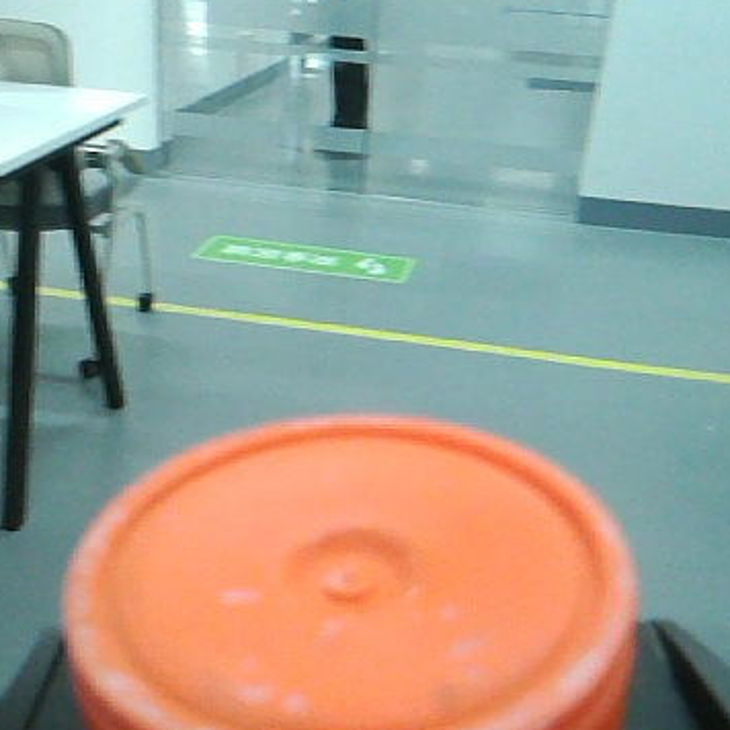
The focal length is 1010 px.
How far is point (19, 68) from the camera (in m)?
2.32
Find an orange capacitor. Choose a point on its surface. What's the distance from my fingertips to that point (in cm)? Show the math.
Where the fingertips would meet: at (349, 664), depth ~ 12.0 cm
Orange capacitor: at (349, 628), depth ~ 7.5 cm
Ahead = object depth - fingertip depth = 7.5 - 12.0 = -4.5 cm
Right of the fingertips ~ 0.0 cm
Down from the fingertips ~ -1.4 cm
Straight-line distance = sqrt(ahead**2 + right**2 + down**2) = sqrt((-4.5)**2 + 0.0**2 + (-1.4)**2) = 4.7 cm
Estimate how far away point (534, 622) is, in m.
0.07
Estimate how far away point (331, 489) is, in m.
0.09
